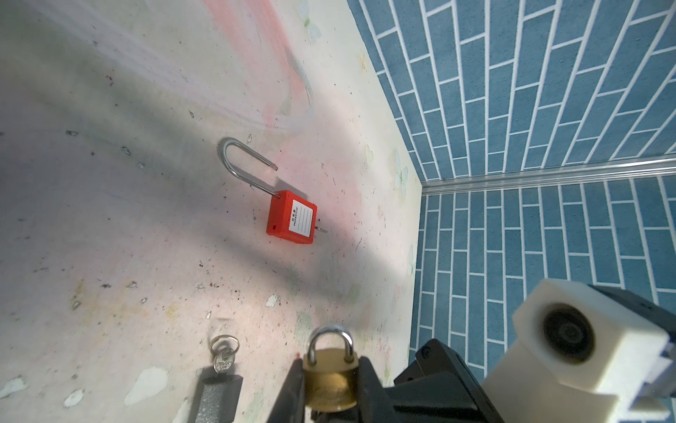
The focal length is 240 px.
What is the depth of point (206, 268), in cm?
17.2
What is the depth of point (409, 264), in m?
0.626
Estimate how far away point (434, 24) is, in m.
0.380
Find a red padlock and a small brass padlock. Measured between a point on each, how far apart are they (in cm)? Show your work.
Red padlock: pixel (292, 217), depth ≈ 21.7 cm
Small brass padlock: pixel (331, 382), depth ≈ 8.3 cm
Difference across the image ≈ 7.0 cm
Depth difference = 21.7 - 8.3 = 13.4 cm
Total distance = √(difference across the image² + depth difference²) = √(7.0² + 13.4²) = 15.1 cm
